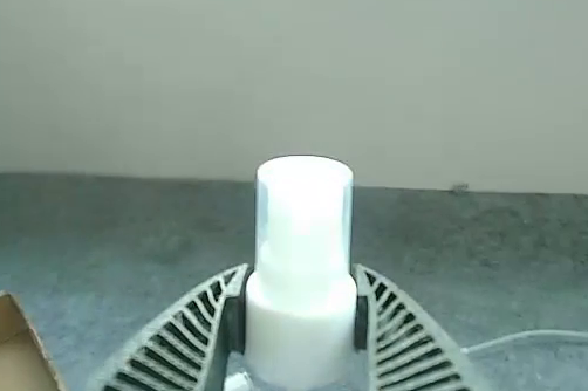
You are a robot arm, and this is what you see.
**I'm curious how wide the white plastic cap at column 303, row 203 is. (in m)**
about 0.020 m

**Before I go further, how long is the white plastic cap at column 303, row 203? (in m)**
about 0.030 m

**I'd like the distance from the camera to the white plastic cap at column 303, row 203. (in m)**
about 0.109 m

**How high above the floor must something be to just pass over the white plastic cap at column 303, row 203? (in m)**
about 0.263 m

